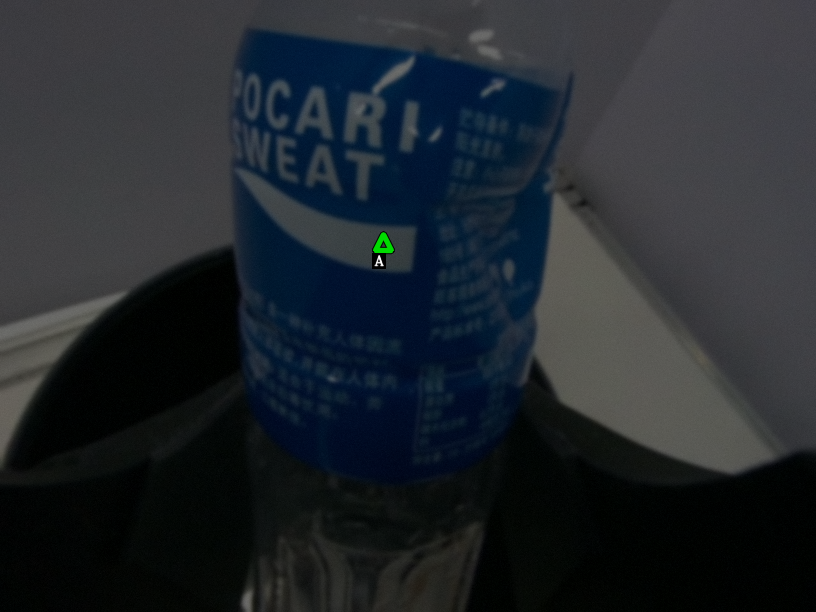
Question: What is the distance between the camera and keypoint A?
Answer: 75 mm.

